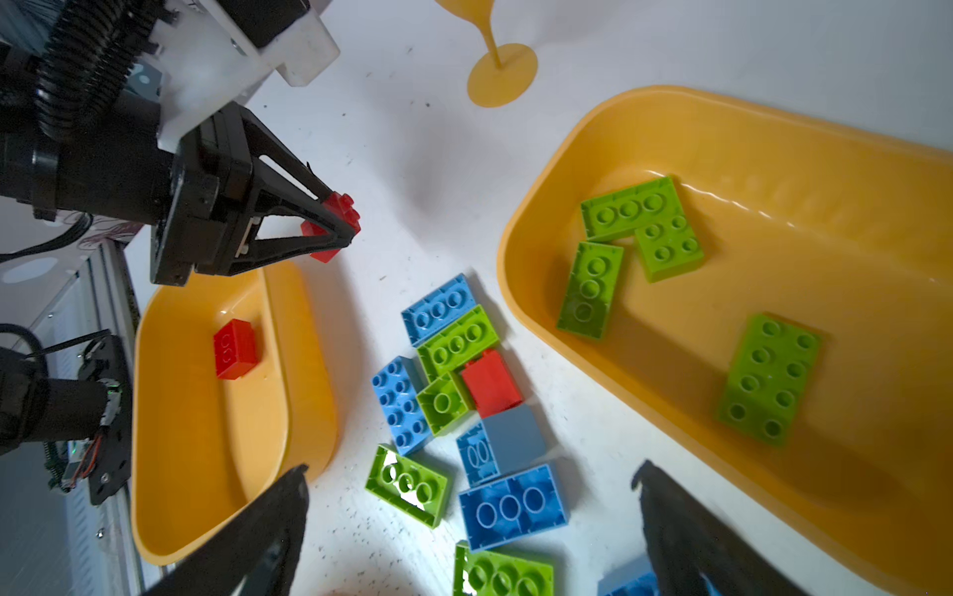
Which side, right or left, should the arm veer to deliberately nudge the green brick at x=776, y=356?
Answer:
Right
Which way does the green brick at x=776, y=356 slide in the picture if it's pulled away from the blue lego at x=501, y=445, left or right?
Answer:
Right
